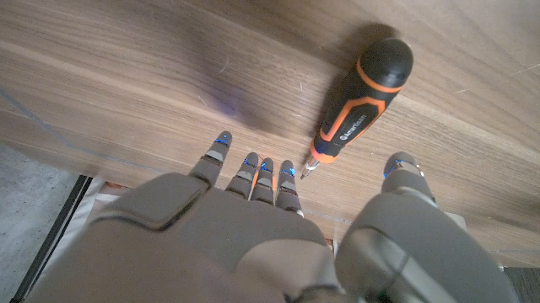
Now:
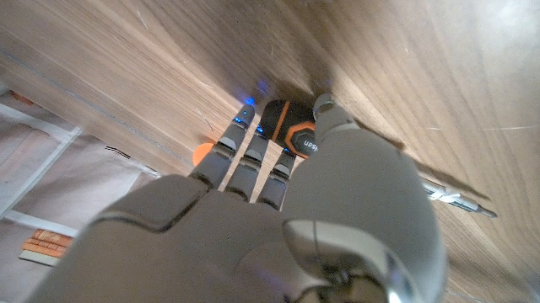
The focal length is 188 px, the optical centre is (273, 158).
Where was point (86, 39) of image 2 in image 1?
[169, 96]
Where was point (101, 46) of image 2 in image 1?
[180, 96]
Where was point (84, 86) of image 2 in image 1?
[168, 133]
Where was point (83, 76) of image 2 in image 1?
[167, 125]
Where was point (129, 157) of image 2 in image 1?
hidden
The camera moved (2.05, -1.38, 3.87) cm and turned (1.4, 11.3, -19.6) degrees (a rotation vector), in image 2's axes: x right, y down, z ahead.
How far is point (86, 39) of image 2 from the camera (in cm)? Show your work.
Match in image 1: (169, 96)
Lens distortion: small, but non-square pixels can throw off triangulation
Depth ≈ 14.7 cm
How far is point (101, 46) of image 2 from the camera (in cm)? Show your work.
Match in image 1: (180, 96)
Lens distortion: small, but non-square pixels can throw off triangulation
Depth ≈ 14.7 cm
